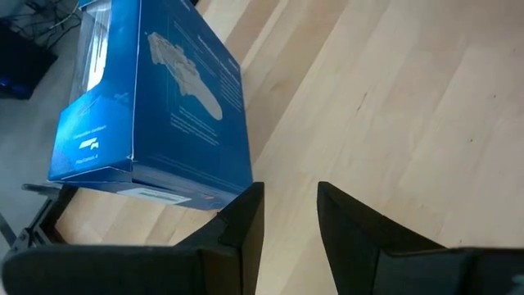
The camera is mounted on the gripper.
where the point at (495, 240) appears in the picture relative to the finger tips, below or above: below
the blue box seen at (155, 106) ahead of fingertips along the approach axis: 79 mm
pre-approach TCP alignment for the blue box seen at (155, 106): left by 83 mm and up by 22 mm
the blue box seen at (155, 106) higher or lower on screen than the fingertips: higher
